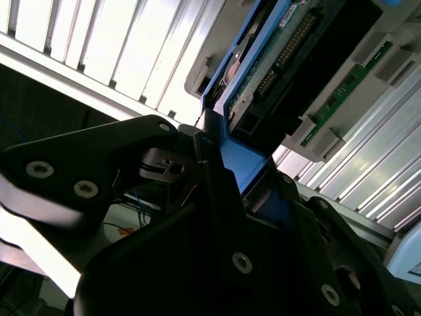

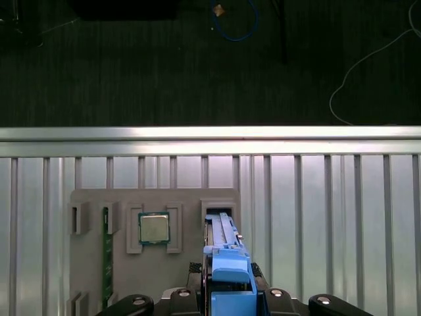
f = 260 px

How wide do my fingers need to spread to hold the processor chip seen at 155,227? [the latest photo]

The processor chip seen at 155,227 measures 1.4 inches across.

